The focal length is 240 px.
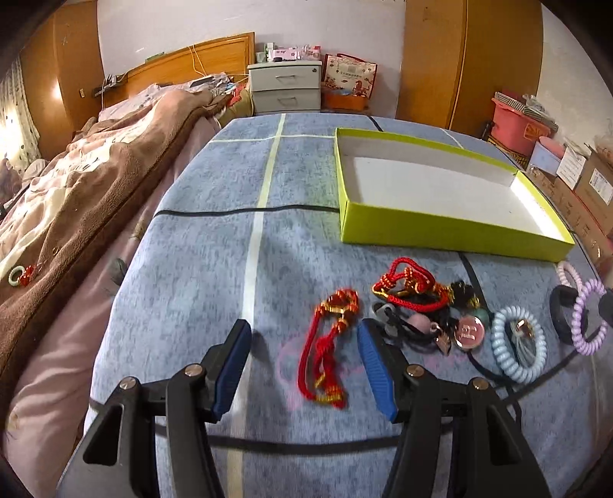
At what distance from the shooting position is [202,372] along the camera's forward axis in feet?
0.234

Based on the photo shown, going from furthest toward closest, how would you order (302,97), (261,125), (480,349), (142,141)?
(302,97) > (142,141) > (261,125) > (480,349)

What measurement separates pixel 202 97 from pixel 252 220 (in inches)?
47.98

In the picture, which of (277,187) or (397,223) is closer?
(397,223)

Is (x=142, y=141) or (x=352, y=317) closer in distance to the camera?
(x=352, y=317)

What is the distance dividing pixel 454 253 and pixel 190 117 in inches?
29.28

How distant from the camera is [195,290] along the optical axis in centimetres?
13.4

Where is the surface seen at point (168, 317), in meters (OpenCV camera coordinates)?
(-0.080, 0.032, 0.122)

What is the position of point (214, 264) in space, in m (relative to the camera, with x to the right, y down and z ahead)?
(-0.057, 0.001, 0.145)

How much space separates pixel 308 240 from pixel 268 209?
4.7cm

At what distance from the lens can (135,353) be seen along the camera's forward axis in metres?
0.105

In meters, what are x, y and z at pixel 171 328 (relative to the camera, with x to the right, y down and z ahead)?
(-0.076, 0.037, 0.118)

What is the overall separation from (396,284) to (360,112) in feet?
5.340

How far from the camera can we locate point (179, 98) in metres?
0.600

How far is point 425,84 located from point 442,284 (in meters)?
1.427

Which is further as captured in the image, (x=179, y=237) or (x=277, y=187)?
(x=277, y=187)

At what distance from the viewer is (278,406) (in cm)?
9.6

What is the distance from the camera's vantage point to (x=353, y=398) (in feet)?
0.320

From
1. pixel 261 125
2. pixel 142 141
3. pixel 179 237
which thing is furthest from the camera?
pixel 142 141

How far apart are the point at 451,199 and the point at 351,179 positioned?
0.346 ft

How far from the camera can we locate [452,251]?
0.504ft

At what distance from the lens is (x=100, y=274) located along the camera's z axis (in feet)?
0.938

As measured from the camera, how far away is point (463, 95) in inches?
26.57
